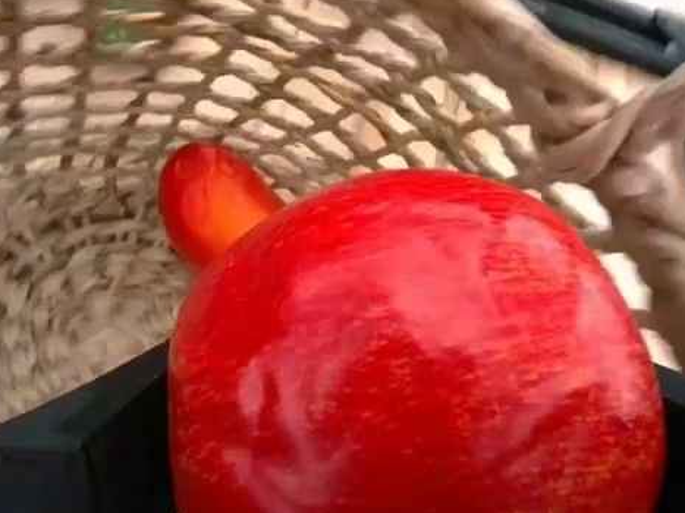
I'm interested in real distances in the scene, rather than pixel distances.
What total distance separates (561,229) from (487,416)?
34 millimetres

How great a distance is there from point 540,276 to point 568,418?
0.02 metres

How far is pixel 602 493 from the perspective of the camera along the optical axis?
6.1 centimetres

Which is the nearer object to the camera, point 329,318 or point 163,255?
point 329,318

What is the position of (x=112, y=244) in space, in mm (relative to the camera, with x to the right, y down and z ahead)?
(-147, -8, 300)

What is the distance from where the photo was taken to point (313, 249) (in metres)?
0.07

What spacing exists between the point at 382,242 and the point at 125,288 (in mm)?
264

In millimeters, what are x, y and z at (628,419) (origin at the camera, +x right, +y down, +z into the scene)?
(38, 22, 63)

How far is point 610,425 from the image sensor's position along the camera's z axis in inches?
2.43

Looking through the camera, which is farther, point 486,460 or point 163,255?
point 163,255

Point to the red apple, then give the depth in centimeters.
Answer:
[415,343], 6.1 centimeters

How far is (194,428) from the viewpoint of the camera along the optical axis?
0.07m

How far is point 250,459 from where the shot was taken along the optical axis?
6.3cm

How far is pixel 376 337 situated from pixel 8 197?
309mm

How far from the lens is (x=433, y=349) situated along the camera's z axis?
61 mm

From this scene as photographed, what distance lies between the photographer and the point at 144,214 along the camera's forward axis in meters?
0.31

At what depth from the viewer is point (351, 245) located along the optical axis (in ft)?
0.22

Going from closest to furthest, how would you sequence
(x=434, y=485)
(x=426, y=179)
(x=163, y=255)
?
1. (x=434, y=485)
2. (x=426, y=179)
3. (x=163, y=255)
